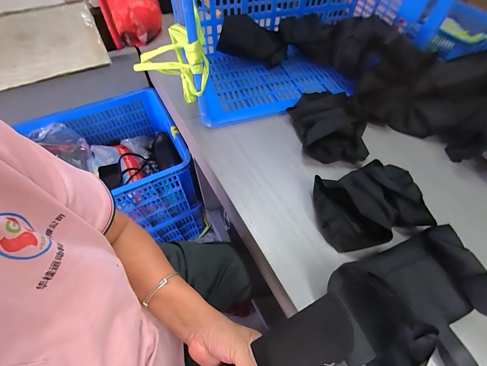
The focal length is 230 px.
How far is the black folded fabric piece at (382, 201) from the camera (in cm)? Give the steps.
Edges: (316, 221), (421, 192)
Physical span ≈ 21.6 cm
Apparent span = √((421 - 316)² + (221 - 192)²) = 109 px
Depth = focal length · physical span / apparent span = 230 · 21.6 / 109 = 45.6 cm
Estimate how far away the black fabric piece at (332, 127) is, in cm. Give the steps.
Edges: (291, 123), (366, 123)
Physical span ≈ 18.5 cm
Apparent span = 366 - 291 = 75 px
Depth = focal length · physical span / apparent span = 230 · 18.5 / 75 = 56.7 cm
